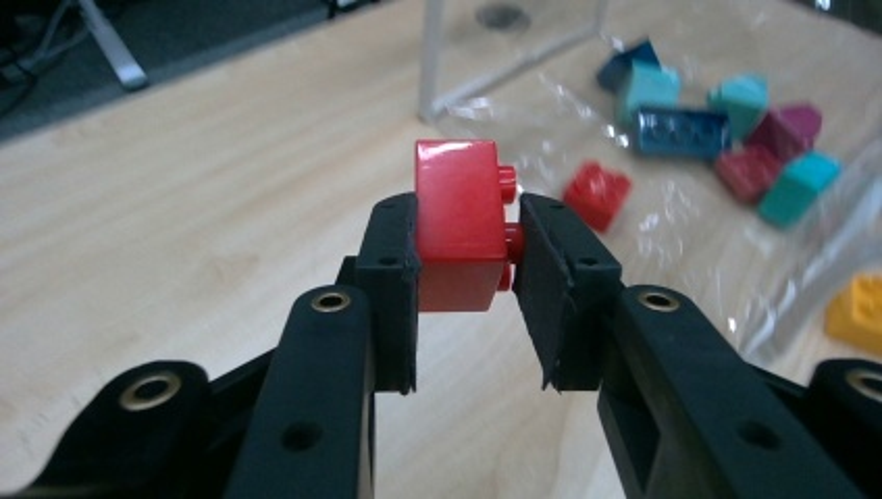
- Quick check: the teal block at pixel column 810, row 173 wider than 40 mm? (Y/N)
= N.
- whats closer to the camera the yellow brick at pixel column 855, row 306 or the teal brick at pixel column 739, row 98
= yellow brick
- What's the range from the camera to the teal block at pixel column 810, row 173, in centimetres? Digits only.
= 24.5
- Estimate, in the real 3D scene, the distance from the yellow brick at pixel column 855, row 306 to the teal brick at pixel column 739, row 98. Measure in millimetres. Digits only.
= 146
